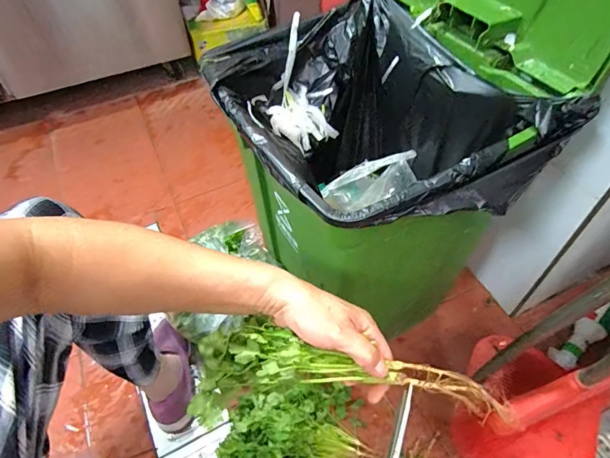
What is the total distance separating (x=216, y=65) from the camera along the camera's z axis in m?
0.573

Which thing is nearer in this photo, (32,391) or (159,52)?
(32,391)

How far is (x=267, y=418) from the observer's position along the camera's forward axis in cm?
73.4

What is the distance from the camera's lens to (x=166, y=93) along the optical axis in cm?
157.7

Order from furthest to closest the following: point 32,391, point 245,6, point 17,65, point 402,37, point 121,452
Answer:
point 245,6
point 17,65
point 121,452
point 402,37
point 32,391

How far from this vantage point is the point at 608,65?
438 millimetres

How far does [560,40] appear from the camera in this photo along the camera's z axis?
21.27 inches

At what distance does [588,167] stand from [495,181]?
281mm

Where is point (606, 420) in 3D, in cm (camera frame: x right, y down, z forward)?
(58.7, 37.2, 78.9)

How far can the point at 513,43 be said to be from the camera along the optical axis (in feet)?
1.792

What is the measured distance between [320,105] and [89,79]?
1116mm

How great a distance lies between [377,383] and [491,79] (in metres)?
0.427

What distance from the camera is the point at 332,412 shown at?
81.1 centimetres

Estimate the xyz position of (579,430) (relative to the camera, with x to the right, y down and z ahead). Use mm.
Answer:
(524, 384, 775)

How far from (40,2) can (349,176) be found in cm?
111.6

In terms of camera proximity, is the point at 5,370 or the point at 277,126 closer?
the point at 5,370

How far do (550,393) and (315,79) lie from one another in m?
0.607

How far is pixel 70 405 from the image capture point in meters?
0.832

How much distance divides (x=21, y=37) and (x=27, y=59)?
7.0cm

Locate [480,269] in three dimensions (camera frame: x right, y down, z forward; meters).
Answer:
(0.395, 0.092, 0.915)

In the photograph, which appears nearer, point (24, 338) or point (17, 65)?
point (24, 338)

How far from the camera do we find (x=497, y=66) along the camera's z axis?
56.3 centimetres

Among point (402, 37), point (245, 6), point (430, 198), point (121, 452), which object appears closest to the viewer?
point (430, 198)
